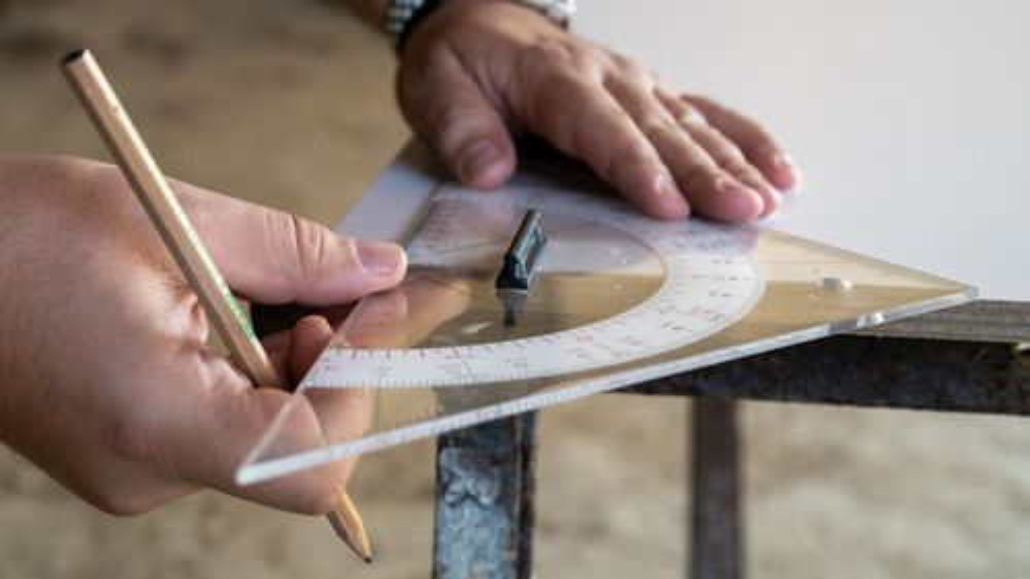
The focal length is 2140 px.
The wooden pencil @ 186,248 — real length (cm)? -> 17.0
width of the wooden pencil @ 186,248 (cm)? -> 0.9
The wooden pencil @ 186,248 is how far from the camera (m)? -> 0.626
